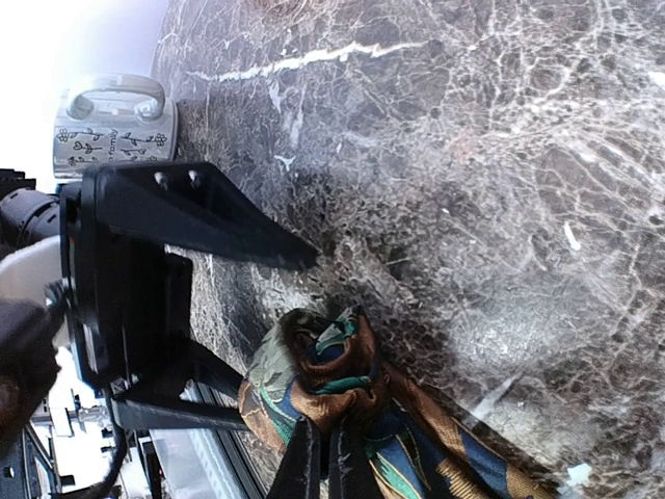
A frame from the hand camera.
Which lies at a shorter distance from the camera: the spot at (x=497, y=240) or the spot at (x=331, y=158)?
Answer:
the spot at (x=497, y=240)
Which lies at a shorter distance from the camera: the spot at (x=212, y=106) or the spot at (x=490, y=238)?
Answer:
the spot at (x=490, y=238)
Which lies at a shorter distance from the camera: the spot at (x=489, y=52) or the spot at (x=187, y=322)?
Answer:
the spot at (x=489, y=52)
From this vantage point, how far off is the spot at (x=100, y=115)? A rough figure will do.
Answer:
253 millimetres
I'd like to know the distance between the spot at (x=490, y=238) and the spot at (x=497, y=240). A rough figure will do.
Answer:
2 millimetres
